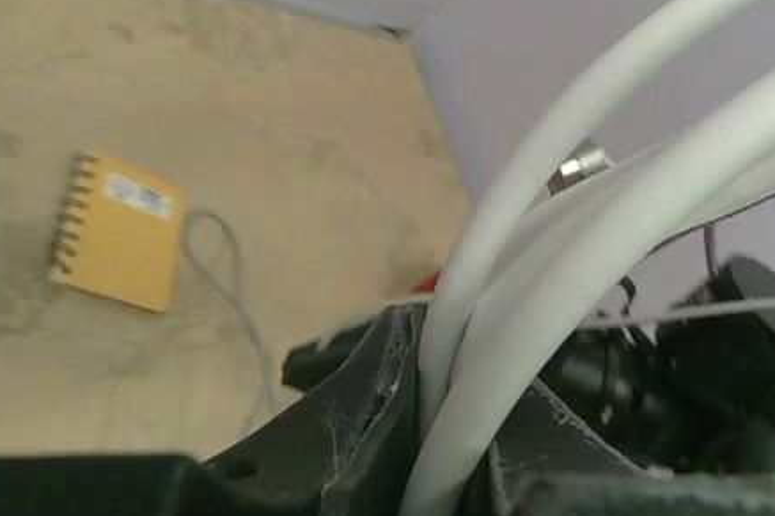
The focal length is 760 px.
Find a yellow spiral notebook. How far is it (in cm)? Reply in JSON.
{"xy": [114, 258], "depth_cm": 51.9}
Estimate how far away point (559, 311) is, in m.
0.081
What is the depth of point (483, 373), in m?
0.083
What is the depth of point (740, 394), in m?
0.350
